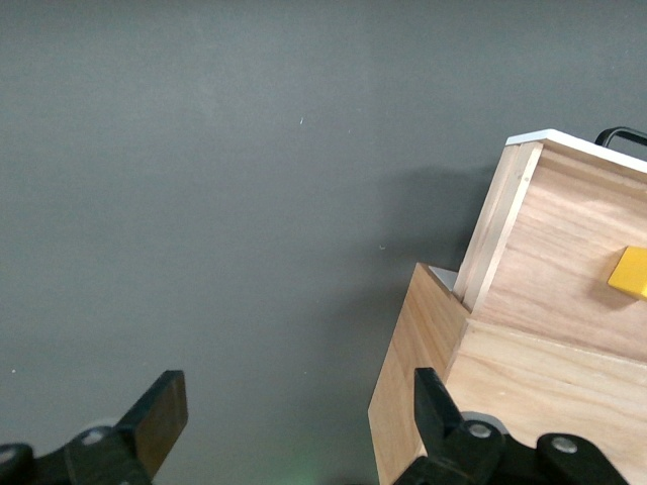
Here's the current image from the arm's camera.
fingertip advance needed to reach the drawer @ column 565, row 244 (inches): 10.9
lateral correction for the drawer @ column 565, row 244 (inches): right 11.0
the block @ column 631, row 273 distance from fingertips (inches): 17.1
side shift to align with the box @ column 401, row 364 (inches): right 4.2
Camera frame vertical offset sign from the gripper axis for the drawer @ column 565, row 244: up
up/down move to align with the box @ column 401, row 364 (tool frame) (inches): down 4.7
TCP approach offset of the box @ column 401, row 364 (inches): 13.2
